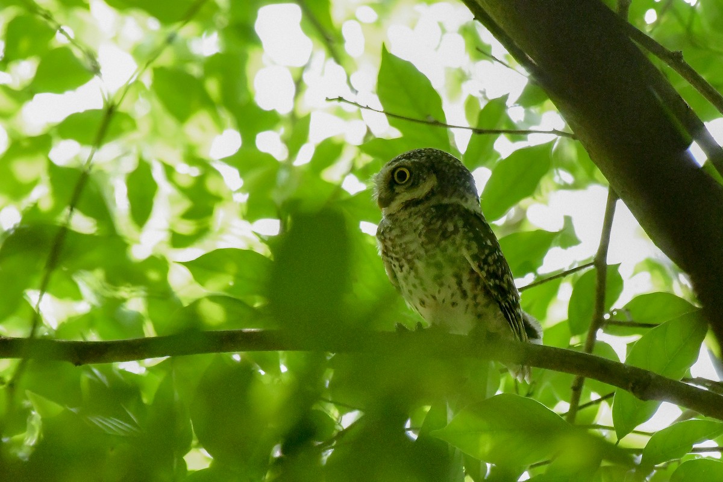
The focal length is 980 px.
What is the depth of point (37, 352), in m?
0.441
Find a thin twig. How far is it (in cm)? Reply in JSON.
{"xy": [447, 125], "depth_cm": 77.4}
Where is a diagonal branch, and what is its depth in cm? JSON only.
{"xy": [599, 297], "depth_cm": 78.2}
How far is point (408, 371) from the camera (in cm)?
41.2
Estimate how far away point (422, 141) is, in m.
0.808
